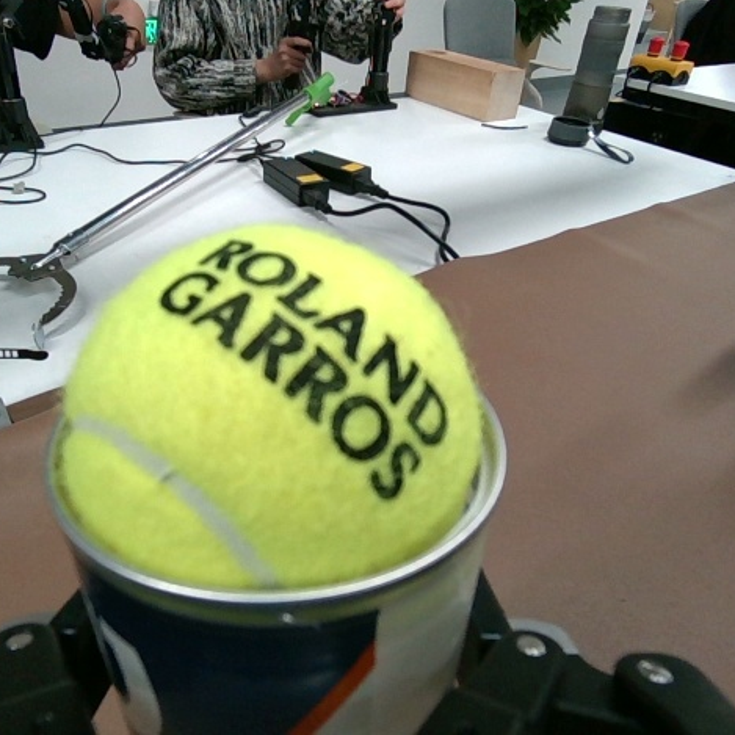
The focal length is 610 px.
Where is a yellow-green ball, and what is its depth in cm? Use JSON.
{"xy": [270, 430], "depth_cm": 7.6}
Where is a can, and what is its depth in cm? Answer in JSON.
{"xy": [353, 657], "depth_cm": 8.6}
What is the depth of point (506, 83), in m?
1.14
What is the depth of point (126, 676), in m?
0.10
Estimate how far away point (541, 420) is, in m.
0.43
